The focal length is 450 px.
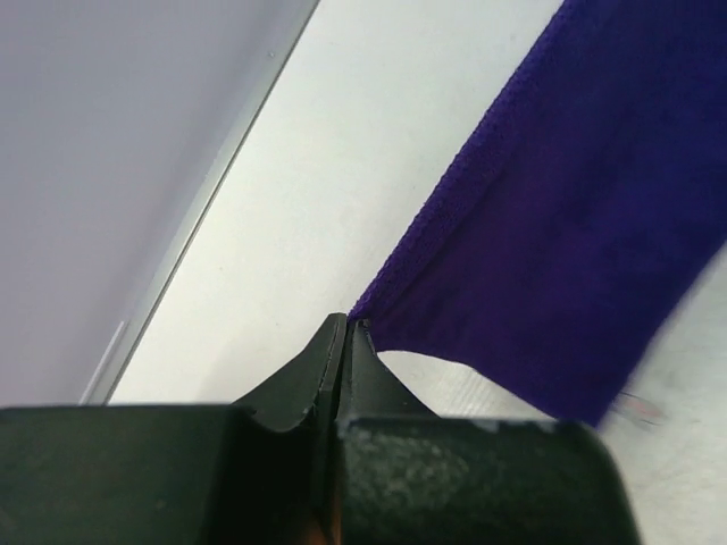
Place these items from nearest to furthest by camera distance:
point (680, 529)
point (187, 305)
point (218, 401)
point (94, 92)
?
1. point (680, 529)
2. point (94, 92)
3. point (218, 401)
4. point (187, 305)

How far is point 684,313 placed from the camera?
29.3 centimetres

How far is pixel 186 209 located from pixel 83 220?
0.108 meters

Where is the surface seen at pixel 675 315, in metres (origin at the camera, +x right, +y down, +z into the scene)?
(0.210, 0.025, 0.295)

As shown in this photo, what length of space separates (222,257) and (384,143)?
20.3 cm

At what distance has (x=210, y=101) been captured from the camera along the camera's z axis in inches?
18.33

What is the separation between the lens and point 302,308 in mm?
415

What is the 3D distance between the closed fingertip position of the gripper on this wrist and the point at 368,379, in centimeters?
5.8

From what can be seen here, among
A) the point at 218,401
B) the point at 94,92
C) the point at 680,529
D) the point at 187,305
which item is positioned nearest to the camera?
the point at 680,529

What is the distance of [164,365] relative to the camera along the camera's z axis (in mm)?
473

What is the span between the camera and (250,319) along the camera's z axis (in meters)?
0.437

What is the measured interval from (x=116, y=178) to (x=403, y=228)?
0.924ft

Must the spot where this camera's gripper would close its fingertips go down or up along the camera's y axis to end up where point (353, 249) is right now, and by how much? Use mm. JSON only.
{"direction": "up", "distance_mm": 43}

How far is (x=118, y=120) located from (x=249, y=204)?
0.138m

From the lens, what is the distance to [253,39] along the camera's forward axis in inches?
18.47

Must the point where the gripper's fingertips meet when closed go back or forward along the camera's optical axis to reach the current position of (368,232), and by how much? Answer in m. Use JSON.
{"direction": "forward", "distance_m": 0.251}

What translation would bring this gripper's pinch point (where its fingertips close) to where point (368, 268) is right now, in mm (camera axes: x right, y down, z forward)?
(12, -25, 245)

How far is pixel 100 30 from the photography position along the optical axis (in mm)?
357

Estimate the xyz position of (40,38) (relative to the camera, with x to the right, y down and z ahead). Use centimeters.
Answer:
(-23.9, -17.9, 32.9)

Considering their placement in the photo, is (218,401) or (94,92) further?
(218,401)

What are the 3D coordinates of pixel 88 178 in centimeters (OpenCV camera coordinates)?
(-25.1, -9.1, 40.7)

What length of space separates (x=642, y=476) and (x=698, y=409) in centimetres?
5.6

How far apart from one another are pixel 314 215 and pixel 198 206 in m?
0.154

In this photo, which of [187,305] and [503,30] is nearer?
[503,30]

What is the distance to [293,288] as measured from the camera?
0.423 metres

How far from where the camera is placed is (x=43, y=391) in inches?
19.03

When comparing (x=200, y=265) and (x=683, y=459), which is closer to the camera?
(x=683, y=459)
